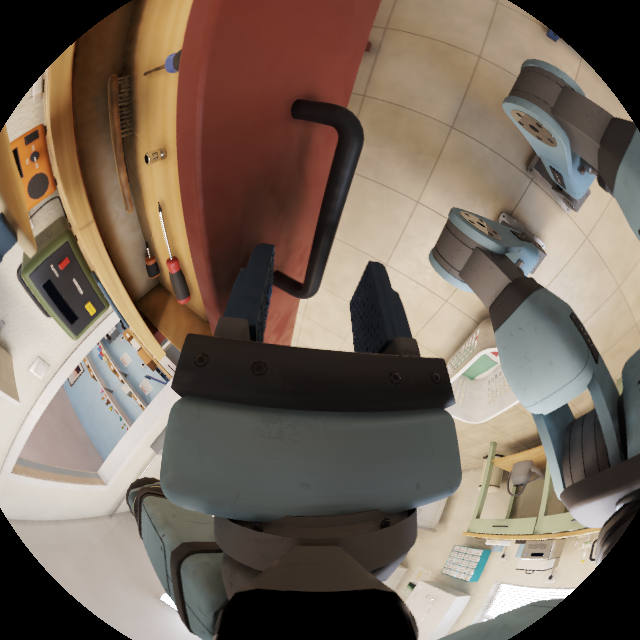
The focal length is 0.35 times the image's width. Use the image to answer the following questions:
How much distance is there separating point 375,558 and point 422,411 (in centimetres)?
4.9

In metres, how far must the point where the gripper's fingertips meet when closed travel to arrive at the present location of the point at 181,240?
0.30

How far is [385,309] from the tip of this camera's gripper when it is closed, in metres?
0.05

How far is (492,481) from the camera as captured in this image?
4.205 ft

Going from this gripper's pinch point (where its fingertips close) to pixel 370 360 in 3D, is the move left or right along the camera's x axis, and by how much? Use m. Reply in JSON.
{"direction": "right", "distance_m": 0.019}

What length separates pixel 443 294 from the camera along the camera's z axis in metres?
0.91

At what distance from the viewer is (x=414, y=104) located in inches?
17.89

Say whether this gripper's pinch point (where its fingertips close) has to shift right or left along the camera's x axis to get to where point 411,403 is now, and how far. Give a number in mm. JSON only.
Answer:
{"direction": "right", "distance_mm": 31}

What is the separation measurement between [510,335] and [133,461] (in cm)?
237.3

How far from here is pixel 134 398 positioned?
2.10 metres

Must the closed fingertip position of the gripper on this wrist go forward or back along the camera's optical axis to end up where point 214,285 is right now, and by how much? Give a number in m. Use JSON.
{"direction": "back", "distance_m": 0.021}

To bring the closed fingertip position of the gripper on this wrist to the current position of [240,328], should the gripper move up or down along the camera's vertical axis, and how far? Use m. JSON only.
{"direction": "down", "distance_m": 0.028}

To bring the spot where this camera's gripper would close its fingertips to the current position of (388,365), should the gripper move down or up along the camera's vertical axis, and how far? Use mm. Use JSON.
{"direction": "down", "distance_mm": 41}

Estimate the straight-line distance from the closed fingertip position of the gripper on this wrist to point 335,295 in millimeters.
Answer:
1140

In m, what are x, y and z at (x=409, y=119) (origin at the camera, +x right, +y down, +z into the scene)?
(0.308, -0.689, 0.505)

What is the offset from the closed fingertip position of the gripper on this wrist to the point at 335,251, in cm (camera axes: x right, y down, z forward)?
(7.8, -31.1, 93.3)

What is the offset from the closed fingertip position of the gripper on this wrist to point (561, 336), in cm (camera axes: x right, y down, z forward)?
(29.7, 4.5, 2.8)

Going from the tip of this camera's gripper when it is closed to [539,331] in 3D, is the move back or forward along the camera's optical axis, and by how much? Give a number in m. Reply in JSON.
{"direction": "forward", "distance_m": 0.060}

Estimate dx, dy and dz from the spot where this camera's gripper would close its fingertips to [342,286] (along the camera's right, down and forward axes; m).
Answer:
(0.123, -0.155, 1.061)

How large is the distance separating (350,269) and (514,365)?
0.93m
